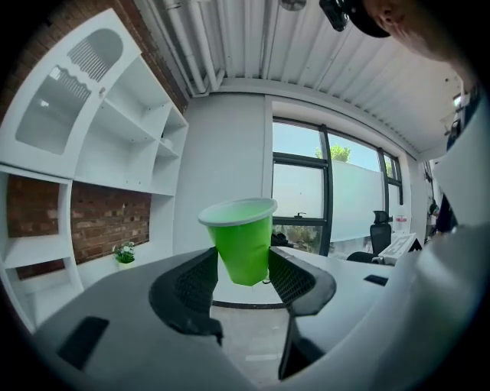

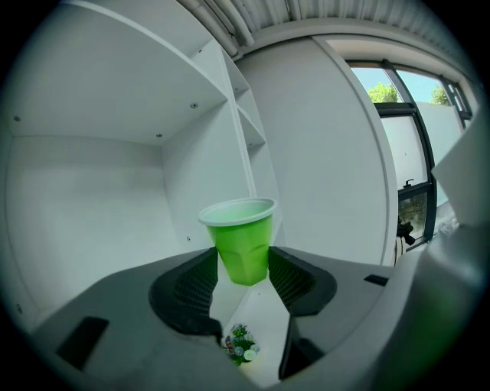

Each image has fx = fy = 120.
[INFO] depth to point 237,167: 0.2 meters
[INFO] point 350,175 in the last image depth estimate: 0.5 meters
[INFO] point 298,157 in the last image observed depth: 0.6 meters
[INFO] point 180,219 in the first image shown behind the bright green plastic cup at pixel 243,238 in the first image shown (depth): 1.1 meters
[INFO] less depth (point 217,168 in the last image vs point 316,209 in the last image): Point 217,168 in the last image
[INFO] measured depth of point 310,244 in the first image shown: 1.5 meters
